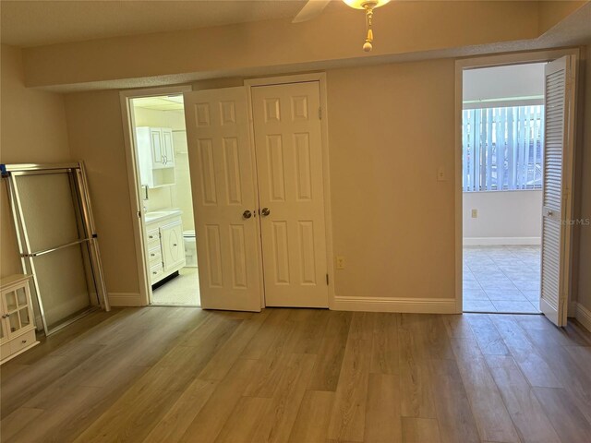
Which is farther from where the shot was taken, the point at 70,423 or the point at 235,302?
the point at 235,302

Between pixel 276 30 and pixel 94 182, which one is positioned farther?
pixel 94 182

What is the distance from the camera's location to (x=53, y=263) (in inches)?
162

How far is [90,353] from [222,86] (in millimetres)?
2525

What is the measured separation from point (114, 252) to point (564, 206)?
412 cm

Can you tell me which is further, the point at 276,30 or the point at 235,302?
the point at 235,302

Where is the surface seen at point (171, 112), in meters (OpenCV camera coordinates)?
(-1.85, -1.63, 6.40)

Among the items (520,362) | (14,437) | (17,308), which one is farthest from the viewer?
(17,308)

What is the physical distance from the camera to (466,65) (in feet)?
11.4

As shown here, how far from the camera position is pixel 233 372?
9.64ft

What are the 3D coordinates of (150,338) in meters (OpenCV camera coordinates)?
(-1.22, 0.98, 3.60)

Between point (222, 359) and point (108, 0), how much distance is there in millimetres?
2600

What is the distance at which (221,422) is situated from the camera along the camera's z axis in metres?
2.39

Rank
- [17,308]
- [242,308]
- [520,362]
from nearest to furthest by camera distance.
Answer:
[520,362]
[17,308]
[242,308]

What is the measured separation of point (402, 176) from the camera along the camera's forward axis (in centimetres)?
373

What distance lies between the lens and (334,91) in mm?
3746

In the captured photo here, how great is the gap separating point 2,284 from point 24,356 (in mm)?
586

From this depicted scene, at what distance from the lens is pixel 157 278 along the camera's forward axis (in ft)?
16.2

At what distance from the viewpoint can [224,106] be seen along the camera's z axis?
12.7ft

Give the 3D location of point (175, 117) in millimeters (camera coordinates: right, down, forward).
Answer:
(-1795, -1559, 6457)

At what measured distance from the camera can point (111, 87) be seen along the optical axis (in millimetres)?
4059

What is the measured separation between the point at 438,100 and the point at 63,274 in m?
3.84

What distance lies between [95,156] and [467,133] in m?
5.28
